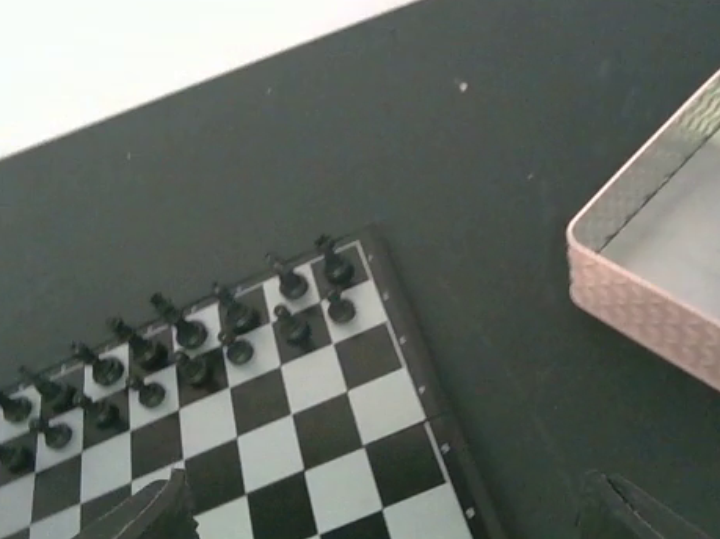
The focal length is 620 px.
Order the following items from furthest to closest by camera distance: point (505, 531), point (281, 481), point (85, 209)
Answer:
point (85, 209), point (281, 481), point (505, 531)

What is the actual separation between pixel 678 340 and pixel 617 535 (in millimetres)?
219

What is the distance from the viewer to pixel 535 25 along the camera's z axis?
0.479 metres

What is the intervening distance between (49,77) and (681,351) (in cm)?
60.3

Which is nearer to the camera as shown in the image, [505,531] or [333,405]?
[505,531]

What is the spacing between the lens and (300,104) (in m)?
0.515

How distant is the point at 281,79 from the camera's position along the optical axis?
1.800 feet

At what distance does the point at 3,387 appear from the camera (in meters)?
0.422

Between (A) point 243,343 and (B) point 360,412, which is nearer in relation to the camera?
(B) point 360,412

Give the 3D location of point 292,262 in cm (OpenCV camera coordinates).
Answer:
(-4.2, -0.4, 38.4)

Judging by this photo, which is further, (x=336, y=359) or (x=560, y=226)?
(x=560, y=226)

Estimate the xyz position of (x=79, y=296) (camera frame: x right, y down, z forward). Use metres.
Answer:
(-0.208, 0.021, 0.455)

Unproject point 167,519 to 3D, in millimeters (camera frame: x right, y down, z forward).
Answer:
(-26, 34, 82)

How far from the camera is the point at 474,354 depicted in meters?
0.320

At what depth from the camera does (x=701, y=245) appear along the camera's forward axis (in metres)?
0.314

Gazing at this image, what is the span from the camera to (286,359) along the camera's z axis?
338 millimetres

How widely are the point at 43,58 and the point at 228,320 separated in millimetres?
398

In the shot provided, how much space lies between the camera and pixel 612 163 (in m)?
0.370

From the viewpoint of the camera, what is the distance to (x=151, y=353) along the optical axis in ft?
1.201

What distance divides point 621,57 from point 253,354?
320mm

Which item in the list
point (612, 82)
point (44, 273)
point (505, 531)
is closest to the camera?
point (505, 531)

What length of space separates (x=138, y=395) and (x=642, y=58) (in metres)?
0.391

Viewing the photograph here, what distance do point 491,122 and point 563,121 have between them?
0.048 metres
